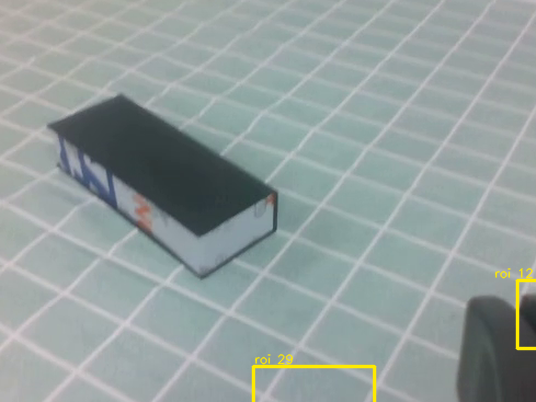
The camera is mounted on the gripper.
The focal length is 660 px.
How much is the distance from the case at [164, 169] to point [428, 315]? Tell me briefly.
Just about 19.7 centimetres.
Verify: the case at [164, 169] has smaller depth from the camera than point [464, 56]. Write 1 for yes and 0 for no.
1
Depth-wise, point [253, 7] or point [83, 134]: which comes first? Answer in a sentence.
That's point [83, 134].
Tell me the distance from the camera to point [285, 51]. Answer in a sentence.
I'd say 67.2 centimetres.
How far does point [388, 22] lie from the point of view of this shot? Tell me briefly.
72.9 centimetres.
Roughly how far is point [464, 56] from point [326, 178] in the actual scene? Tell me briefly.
Straight line: 25.4 centimetres.
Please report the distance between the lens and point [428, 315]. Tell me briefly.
40.3 centimetres from the camera.
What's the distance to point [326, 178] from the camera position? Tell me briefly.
About 51.1 centimetres from the camera.
